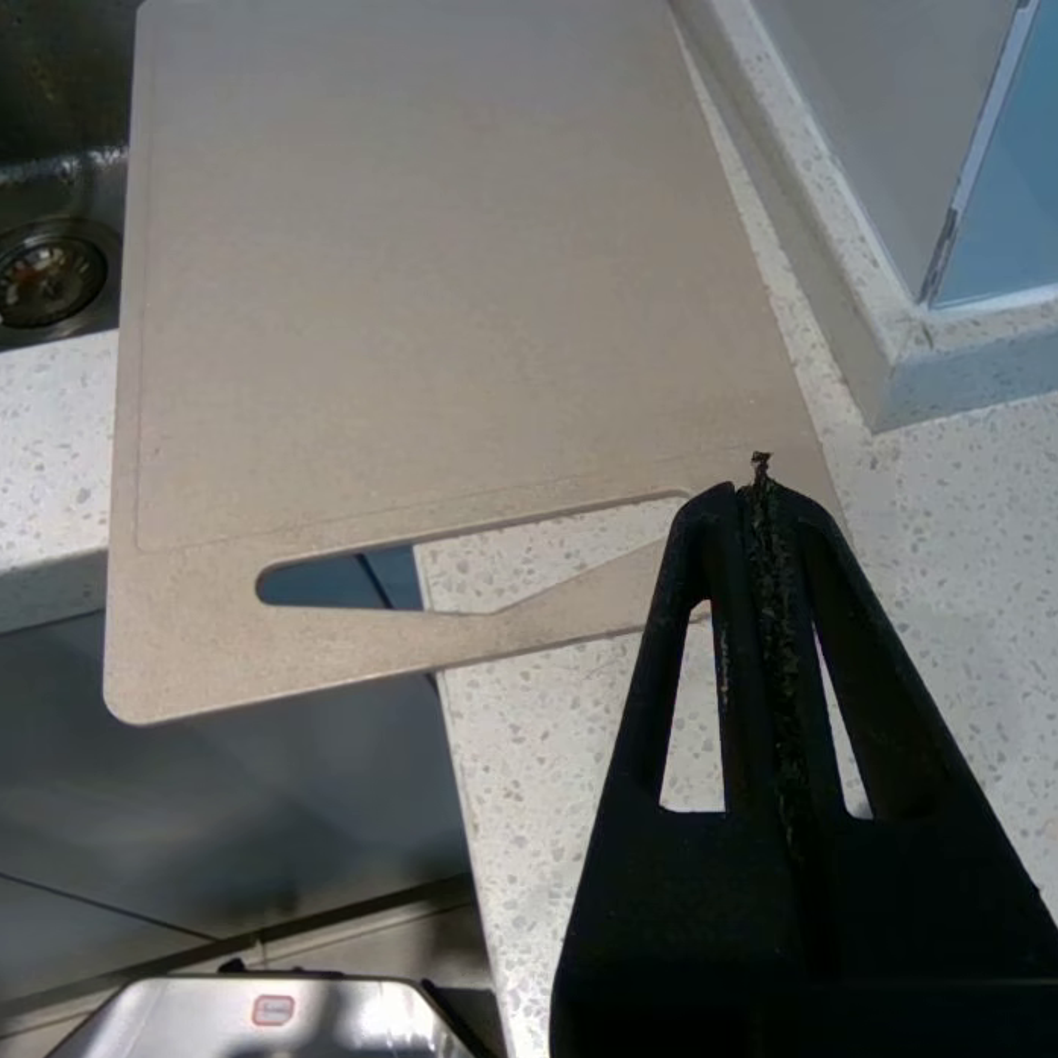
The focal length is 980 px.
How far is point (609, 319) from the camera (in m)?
0.369
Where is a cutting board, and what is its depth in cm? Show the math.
Location: (410, 275)
Edges: (119, 362), (790, 362)
Apparent size = 790 − 119 = 671 px
True size ≈ 25.0 cm
Distance from the camera = focal length × true size ÷ apparent size = 980 × 25.0 ÷ 671 = 36.5 cm
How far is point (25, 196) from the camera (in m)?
0.711
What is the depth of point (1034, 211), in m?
0.289
